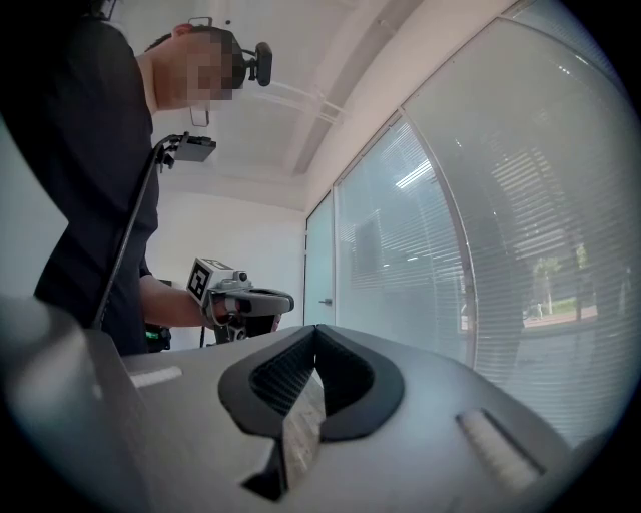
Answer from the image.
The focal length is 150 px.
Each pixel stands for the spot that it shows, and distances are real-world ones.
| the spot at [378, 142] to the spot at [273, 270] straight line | 74 inches |
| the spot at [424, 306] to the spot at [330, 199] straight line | 56 inches |
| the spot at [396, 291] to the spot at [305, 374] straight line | 33 inches |
